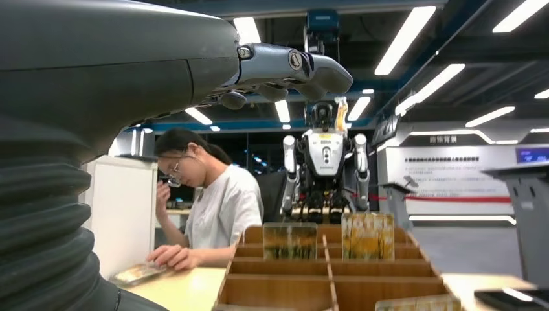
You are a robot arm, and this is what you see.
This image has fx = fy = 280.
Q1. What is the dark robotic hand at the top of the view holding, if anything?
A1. The robotic hand doesn't appear to be holding anything.

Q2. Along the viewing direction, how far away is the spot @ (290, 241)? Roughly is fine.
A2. around 302 mm

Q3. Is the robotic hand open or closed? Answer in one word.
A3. Open

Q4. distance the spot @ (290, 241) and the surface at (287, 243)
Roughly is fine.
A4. around 3 mm

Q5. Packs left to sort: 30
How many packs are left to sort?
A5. There are 30 packs left to sort.

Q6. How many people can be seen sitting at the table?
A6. One person

